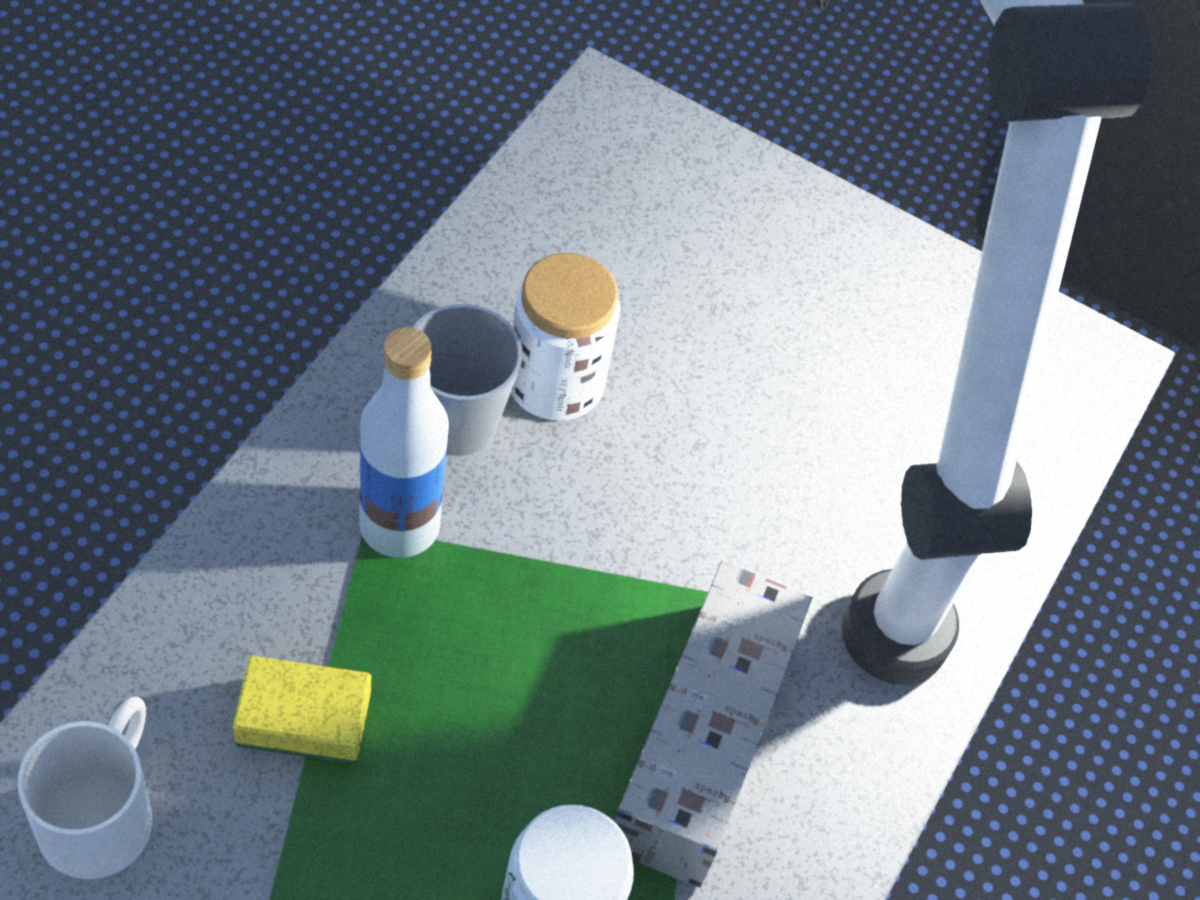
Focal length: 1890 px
- dist the sponge at (302,710) to the mug at (88,793)? Reply in plain English.
- About 0.15 m.
- What depth would a depth sensor at the camera report for the box at (711,723)? Reply in plain English.
- The depth is 1.28 m.
- Tell me how far into the scene pixel (113,828) sits, measured from the camera. Reply in plain English.
- 1.20 m from the camera.
- Camera-to-sponge at (302,710) range? Reply in plain English.
- Depth: 1.29 m.
- Which is nearer in depth, pixel (665,746) or pixel (720,86)? Reply in plain English.
- Looks like pixel (665,746).
- From where this photo was taken, how far away is the jar at (564,335)? Reply in plain English.
- 1.39 m, roughly.
- What's the camera's distance to the mug at (88,793)? Reply in plain English.
- It's roughly 1.28 m from the lens.
- What distance is there between the box at (711,723) and the jar at (564,335)? Reply in plain English.
- ~0.31 m
